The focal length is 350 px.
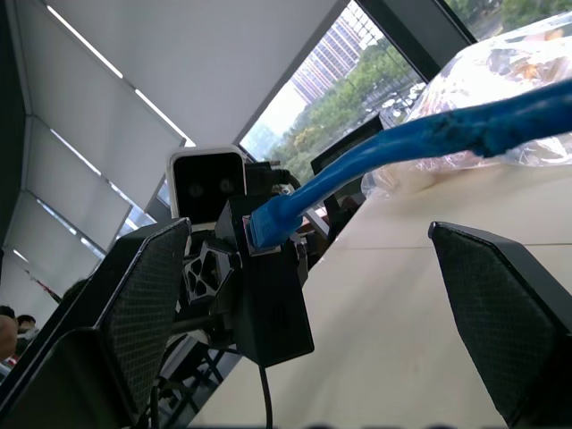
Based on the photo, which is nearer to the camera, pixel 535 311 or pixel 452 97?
pixel 535 311

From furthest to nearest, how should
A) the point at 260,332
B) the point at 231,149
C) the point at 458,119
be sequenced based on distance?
the point at 231,149 > the point at 260,332 > the point at 458,119

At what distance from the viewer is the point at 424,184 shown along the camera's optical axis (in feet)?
1.79

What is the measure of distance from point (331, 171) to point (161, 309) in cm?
5.0

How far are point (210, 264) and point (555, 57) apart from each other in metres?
0.41

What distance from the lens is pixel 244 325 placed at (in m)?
0.14

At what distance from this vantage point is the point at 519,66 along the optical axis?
39.2 centimetres

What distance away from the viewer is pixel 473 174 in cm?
46.1

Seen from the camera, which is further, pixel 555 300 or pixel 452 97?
pixel 452 97

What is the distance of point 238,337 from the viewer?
0.491 ft

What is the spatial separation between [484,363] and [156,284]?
0.07m

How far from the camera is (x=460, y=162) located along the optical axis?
461 millimetres

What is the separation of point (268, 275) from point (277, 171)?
11.1cm

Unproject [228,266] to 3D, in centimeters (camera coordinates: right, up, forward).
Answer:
(-2.1, -2.0, 13.8)

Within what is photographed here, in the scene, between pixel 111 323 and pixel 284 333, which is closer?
pixel 111 323

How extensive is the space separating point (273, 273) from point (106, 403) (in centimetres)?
8.1

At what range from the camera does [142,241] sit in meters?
0.08

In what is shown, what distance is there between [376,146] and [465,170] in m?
0.48

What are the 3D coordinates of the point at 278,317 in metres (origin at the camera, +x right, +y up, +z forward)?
(-0.001, -0.040, 0.135)

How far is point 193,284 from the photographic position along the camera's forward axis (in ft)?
0.60

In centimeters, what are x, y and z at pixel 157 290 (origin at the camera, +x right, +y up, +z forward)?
(-2.7, -1.6, 7.7)

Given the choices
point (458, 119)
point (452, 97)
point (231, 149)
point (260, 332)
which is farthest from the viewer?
point (452, 97)

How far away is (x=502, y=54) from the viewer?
1.358 ft
